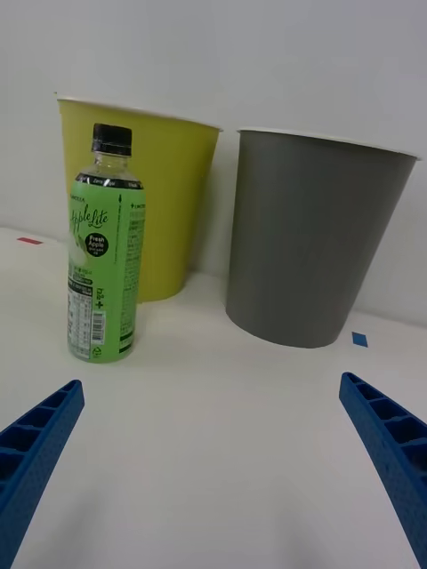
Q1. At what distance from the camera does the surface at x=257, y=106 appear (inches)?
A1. About 19 in

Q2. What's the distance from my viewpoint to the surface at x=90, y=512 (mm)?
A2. About 196 mm

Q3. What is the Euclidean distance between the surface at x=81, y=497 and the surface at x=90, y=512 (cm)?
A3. About 1 cm

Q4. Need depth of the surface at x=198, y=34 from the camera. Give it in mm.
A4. About 476 mm

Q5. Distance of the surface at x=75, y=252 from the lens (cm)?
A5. About 28 cm

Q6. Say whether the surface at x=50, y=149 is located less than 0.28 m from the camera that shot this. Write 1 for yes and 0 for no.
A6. 0

